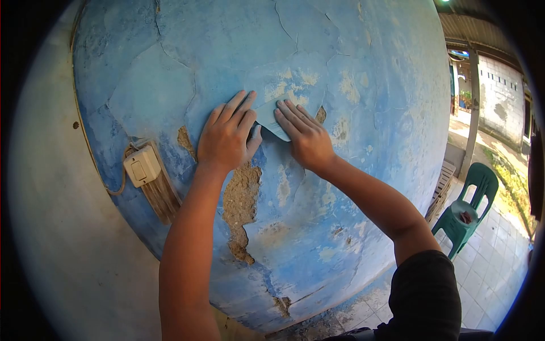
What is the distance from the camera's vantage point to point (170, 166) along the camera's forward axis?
313mm

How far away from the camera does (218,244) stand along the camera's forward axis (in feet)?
1.427

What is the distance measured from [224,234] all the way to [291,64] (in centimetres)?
44.0

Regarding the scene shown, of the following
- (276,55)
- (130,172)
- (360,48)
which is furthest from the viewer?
(360,48)

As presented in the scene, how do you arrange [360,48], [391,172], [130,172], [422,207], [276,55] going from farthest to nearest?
[422,207], [391,172], [360,48], [276,55], [130,172]

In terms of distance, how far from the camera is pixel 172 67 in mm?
233

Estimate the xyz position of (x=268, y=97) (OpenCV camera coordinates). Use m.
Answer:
(-0.016, -0.159, 0.329)

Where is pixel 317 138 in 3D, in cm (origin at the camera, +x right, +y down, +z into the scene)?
(8.0, -7.2, 32.1)

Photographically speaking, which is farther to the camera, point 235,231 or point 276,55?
point 235,231

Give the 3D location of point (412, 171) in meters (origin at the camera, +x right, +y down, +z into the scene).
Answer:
(0.677, -0.023, 0.667)

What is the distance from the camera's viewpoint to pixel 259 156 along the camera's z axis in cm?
37.6

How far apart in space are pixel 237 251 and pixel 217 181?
0.886ft

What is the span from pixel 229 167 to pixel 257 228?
215mm

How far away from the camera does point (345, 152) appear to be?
1.490ft

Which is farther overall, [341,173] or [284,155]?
[284,155]

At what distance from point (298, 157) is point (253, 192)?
0.141m

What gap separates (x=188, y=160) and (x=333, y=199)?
16.48 inches

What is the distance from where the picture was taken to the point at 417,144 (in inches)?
23.71

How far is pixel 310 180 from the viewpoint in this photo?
1.482 ft

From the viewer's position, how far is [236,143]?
0.289 metres

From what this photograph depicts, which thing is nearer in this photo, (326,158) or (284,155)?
(326,158)

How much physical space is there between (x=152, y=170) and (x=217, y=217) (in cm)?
19.9

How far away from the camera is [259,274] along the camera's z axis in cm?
54.9
